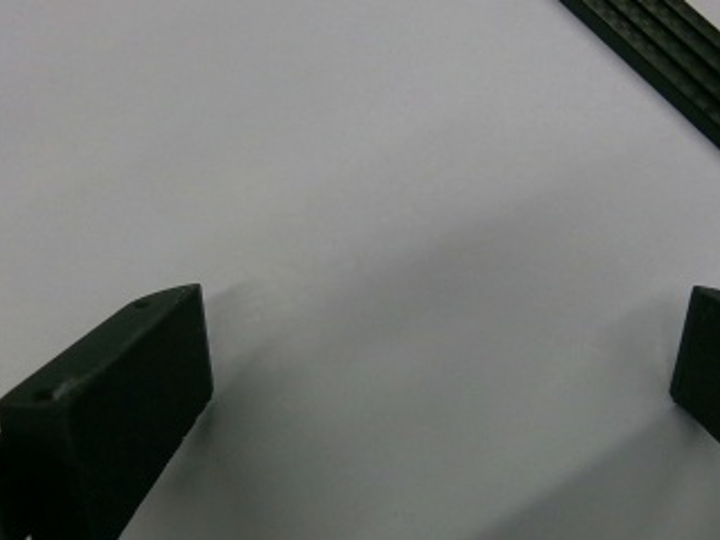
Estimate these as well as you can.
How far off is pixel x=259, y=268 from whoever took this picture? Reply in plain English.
Pixel x=259, y=268 sits about 11.4 centimeters away.

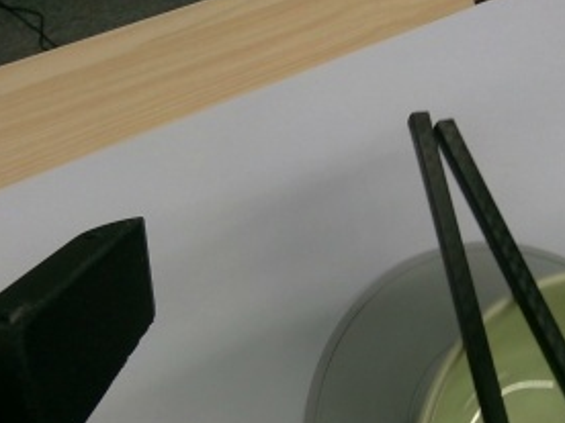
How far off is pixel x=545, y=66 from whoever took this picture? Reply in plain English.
Pixel x=545, y=66 sits about 23.1 centimeters away.

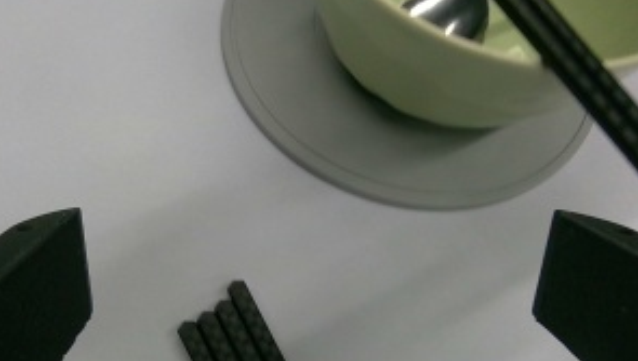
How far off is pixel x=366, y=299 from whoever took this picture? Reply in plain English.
Pixel x=366, y=299 sits about 15.9 centimeters away.

